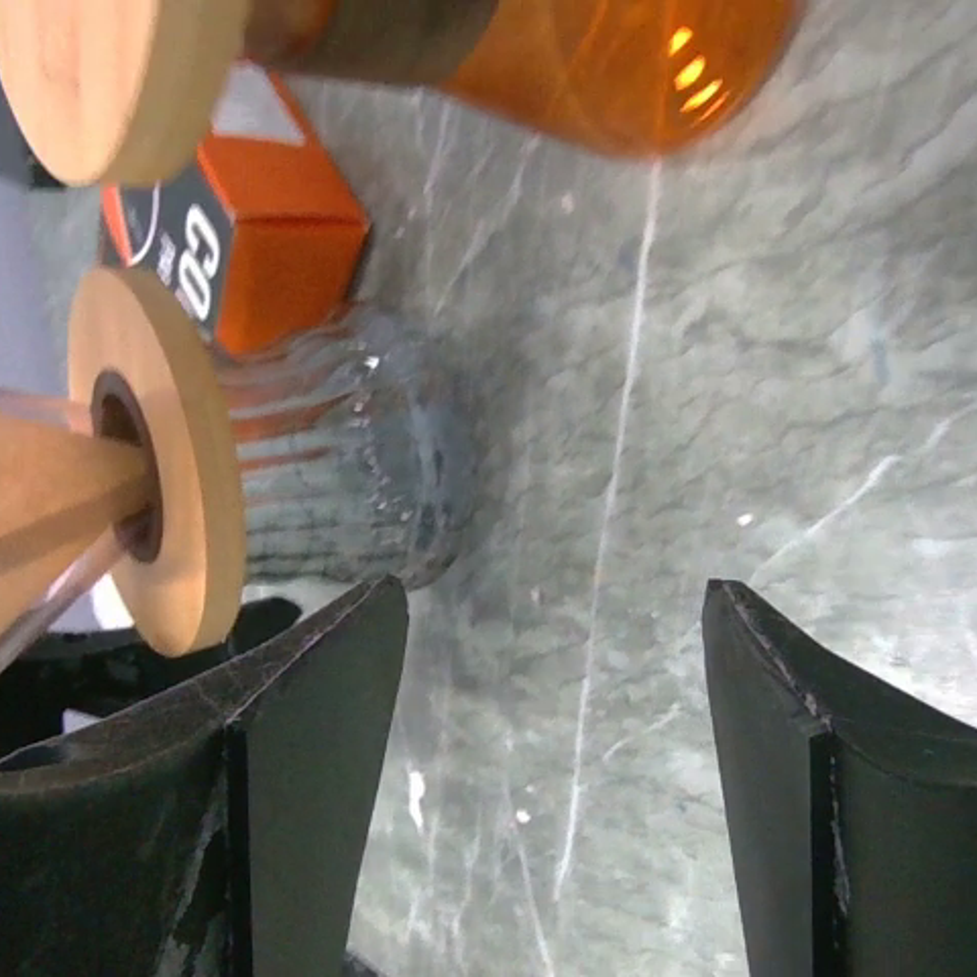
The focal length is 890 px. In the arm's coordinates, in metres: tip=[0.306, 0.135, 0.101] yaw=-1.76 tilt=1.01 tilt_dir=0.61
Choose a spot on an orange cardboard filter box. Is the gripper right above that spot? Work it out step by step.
Orange cardboard filter box: at (245, 233)
Going straight down, the gripper lands at: (864, 502)
Offset right in the picture ≈ -0.213 m
Offset up in the picture ≈ 0.066 m
Picture right, in the arm's axes = (cos(yaw), sin(yaw)) = (cos(-1.76), sin(-1.76)) = (-0.188, -0.982)
Picture up, in the arm's axes = (-sin(yaw), cos(yaw)) = (0.982, -0.188)
Move = offset right × picture right + offset up × picture up = -0.213 × (-0.188, -0.982) + 0.066 × (0.982, -0.188) = (0.105, 0.197) m
New position = tip + move = (0.306, 0.135) + (0.105, 0.197) = (0.411, 0.332) m
Length of the move = √(0.105² + 0.197²) = 0.223 m
Lined up (within 0.02 m)? 0.223 ≥ 0.02, so no
